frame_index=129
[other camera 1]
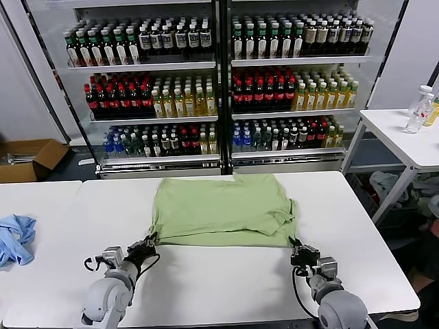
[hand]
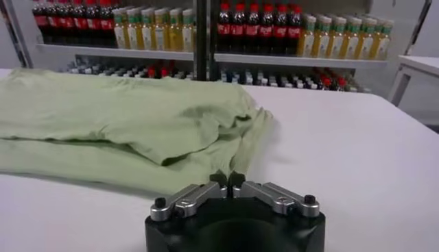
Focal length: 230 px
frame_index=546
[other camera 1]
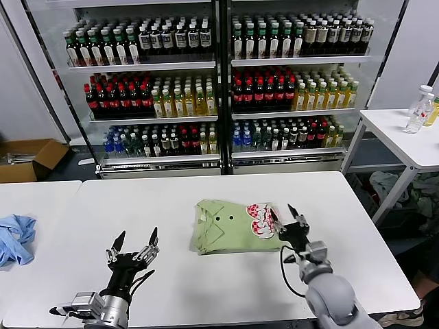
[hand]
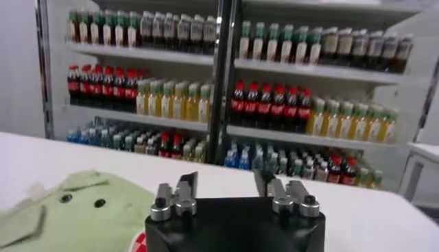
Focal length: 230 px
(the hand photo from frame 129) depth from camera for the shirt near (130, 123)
335 mm
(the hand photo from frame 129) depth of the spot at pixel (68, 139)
305 mm
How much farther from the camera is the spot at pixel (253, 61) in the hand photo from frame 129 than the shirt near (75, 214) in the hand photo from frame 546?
851 mm
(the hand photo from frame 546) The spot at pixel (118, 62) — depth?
1548 mm
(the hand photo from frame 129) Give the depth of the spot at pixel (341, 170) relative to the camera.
265 mm
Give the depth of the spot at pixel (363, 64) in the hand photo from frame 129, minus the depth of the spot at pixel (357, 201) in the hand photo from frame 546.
687 mm
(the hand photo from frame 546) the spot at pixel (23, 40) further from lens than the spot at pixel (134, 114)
yep
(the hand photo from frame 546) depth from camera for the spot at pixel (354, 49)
1130 mm
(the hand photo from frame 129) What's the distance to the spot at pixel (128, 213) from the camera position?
206 mm
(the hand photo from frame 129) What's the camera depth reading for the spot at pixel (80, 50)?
1205 mm
